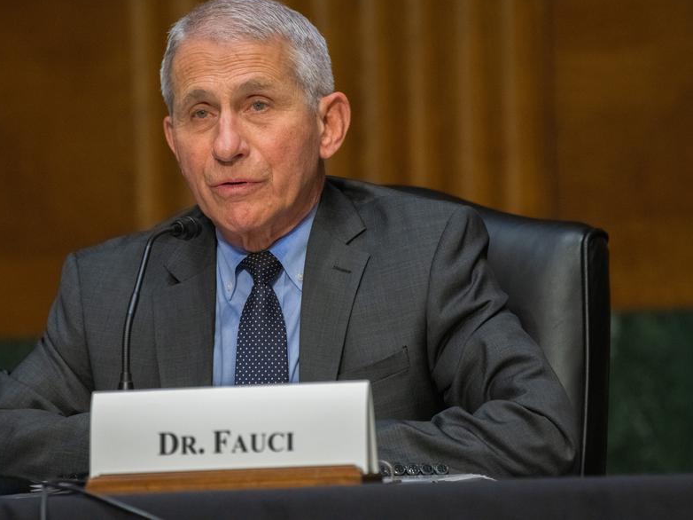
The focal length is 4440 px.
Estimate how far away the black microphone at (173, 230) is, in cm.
414.3
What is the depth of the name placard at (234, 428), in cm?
377.7
